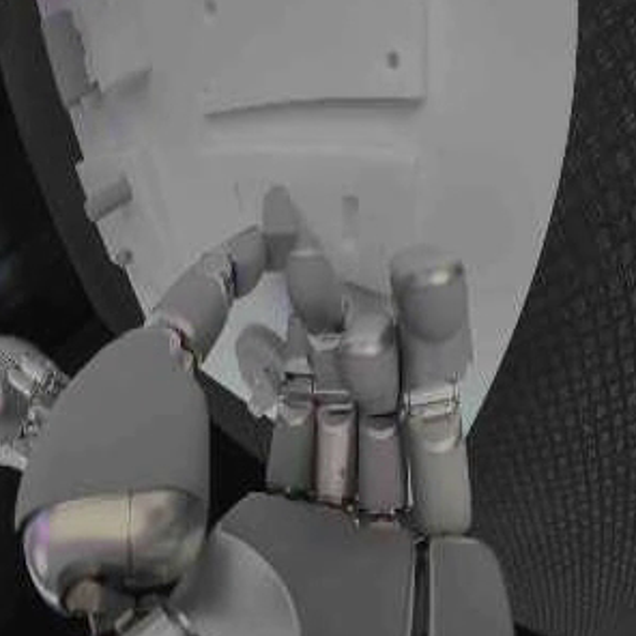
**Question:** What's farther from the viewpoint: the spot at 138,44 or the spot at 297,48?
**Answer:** spot at 138,44

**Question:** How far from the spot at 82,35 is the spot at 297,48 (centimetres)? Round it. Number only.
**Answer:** 18

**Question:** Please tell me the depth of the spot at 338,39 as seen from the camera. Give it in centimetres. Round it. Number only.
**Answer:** 9

